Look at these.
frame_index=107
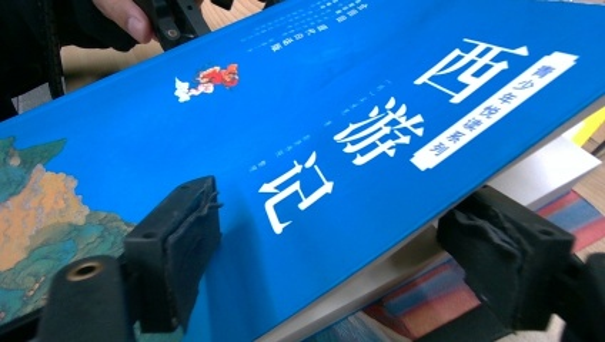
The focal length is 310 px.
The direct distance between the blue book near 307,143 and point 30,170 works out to 0.139 metres.
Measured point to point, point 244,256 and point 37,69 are 0.425 metres apart.
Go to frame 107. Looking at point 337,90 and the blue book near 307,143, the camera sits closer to the blue book near 307,143.
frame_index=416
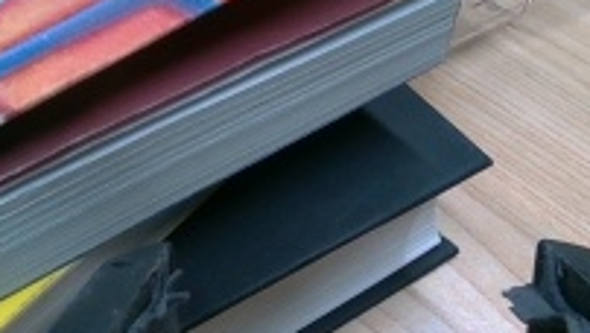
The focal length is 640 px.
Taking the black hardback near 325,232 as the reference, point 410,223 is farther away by 0.026 metres.
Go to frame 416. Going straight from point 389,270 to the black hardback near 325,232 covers 0.041 metres.
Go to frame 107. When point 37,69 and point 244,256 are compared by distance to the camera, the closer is point 244,256.
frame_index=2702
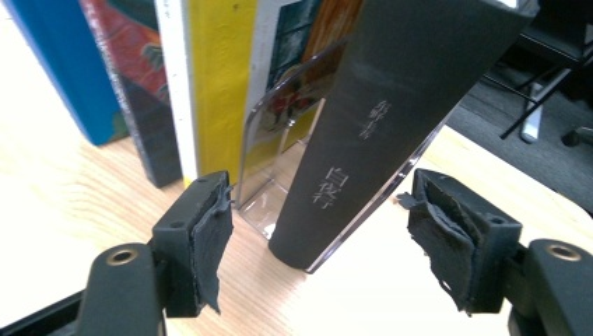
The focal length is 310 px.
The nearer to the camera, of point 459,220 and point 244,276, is point 459,220.
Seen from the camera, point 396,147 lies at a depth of 0.109 metres.
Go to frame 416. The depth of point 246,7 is 0.115 metres.
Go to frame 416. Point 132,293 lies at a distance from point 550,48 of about 0.213 metres.
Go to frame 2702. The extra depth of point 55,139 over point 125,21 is 0.117 metres.
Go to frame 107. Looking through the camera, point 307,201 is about 0.090 metres away.
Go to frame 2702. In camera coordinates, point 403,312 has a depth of 0.240 metres.
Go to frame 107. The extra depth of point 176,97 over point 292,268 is 0.082 metres.
